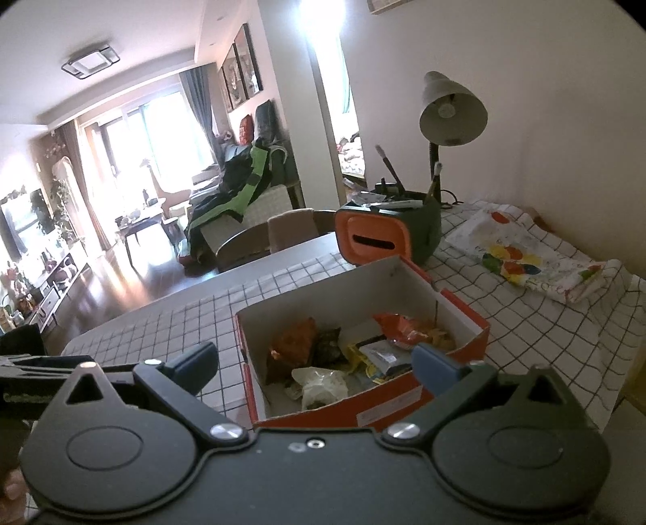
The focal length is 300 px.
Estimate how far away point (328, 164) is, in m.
2.326
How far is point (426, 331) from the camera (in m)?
0.384
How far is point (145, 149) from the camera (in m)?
3.988
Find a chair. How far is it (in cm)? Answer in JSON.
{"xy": [246, 246], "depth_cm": 96.6}
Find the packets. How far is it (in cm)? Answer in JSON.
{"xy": [323, 382], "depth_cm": 36.4}
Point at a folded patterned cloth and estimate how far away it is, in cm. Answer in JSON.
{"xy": [525, 258], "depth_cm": 52.9}
